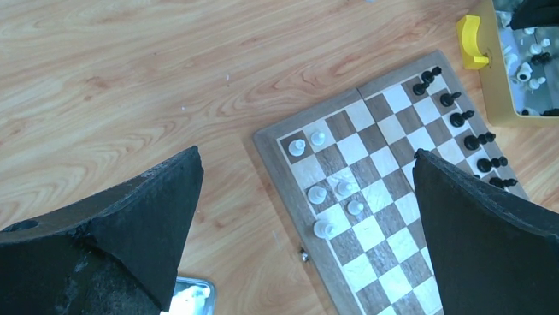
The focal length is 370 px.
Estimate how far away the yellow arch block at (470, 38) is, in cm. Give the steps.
True span ≈ 8.2 cm
Opposite edges: (466, 15), (477, 68)
Span in pixels = √((477 - 466)² + (68 - 15)²) = 54 px
Depth = focal length · true span / span in pixels = 370 · 8.2 / 54 = 56.2 cm
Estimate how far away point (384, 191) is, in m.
0.43
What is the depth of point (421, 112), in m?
0.47
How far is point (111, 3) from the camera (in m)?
0.45
